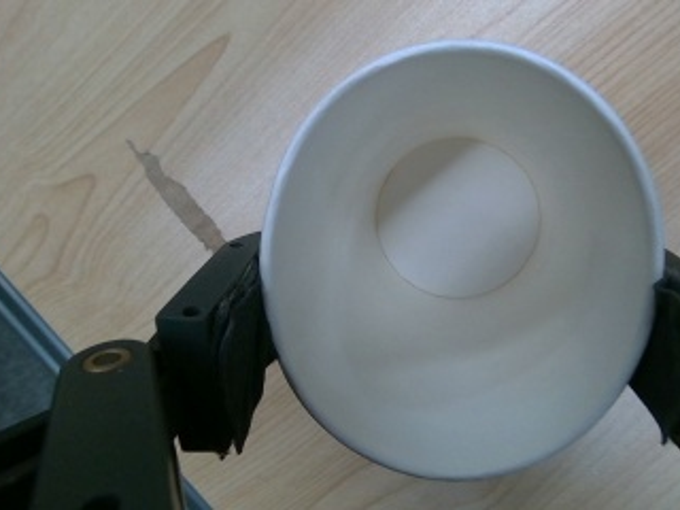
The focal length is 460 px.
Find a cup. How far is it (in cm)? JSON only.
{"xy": [460, 277], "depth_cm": 15.4}
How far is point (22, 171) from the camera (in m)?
0.171
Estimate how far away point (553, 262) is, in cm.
12.5
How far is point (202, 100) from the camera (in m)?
0.162
